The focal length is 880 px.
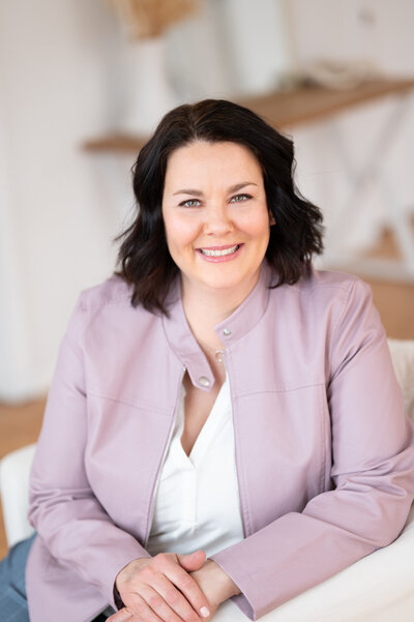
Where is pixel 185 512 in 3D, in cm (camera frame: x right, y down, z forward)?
(-4, 37, 161)

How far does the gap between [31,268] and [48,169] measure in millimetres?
410

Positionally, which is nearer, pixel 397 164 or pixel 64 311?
pixel 64 311

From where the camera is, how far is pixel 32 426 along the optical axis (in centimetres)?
343

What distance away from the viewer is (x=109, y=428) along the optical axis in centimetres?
163

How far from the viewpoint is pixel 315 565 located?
1.43 m

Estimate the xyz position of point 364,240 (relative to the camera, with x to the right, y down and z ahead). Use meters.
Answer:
(0.94, -0.42, 5.23)

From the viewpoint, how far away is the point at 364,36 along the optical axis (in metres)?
4.95

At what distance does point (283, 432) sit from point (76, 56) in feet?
8.11

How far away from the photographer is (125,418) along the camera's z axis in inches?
64.3

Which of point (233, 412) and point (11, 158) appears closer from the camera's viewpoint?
point (233, 412)

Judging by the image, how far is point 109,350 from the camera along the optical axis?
1655 millimetres

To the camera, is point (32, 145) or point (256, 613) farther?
point (32, 145)

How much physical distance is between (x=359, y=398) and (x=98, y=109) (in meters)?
2.51

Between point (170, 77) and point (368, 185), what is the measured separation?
4.60 ft

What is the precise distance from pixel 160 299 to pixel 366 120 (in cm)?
367

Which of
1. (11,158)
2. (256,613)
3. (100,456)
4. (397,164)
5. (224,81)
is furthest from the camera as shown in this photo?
(397,164)

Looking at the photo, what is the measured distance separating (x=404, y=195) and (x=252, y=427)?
4.18 metres

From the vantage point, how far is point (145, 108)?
3.64 meters

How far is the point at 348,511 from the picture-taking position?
1.48 meters

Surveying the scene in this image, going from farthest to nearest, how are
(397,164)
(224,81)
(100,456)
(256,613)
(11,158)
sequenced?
(397,164) → (224,81) → (11,158) → (100,456) → (256,613)

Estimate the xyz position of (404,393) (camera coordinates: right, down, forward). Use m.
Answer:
(0.41, 0.17, 1.82)

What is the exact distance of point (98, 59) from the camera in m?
3.67
